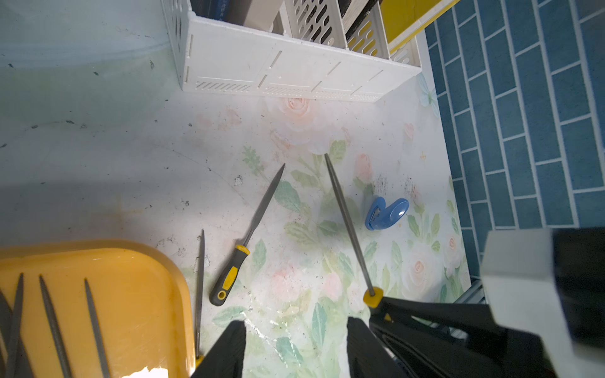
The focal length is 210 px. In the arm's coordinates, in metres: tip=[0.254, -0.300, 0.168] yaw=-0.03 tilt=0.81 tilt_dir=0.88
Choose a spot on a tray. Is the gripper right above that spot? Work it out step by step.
Tray: at (131, 294)
Where the gripper would land: (215, 271)
Error right in the image ≈ -0.072 m
Error up in the image ≈ -0.012 m
Image right, in the arm's axes = (cos(yaw), sin(yaw)) = (cos(-0.03), sin(-0.03)) = (1.000, -0.030)
Image up, in the arm's axes = (-sin(yaw), cos(yaw)) = (0.030, 1.000)
Move = error right · image right + error up · image up = -0.072 · (1.000, -0.030) + (-0.012) · (0.030, 1.000) = (-0.072, -0.010) m
New position = tip + move = (0.254, -0.300) + (-0.072, -0.010) = (0.182, -0.310) m
Length of the move = √((-0.072)² + (-0.010)²) = 0.073 m
Lined up (within 0.02 m)? 0.073 ≥ 0.02, so no
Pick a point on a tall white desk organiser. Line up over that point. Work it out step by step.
Tall white desk organiser: at (295, 71)
Where the gripper would land: (215, 271)
Error right in the image ≈ 0.064 m
Error up in the image ≈ 0.211 m
Image right, in the arm's axes = (cos(yaw), sin(yaw)) = (cos(-0.03), sin(-0.03)) = (1.000, -0.030)
Image up, in the arm's axes = (-sin(yaw), cos(yaw)) = (0.030, 1.000)
Move = error right · image right + error up · image up = 0.064 · (1.000, -0.030) + 0.211 · (0.030, 1.000) = (0.070, 0.209) m
New position = tip + move = (0.254, -0.300) + (0.070, 0.209) = (0.324, -0.091) m
Length of the move = √(0.070² + 0.209²) = 0.220 m
Lined up before the move (within 0.02 m)? 0.220 ≥ 0.02, so no
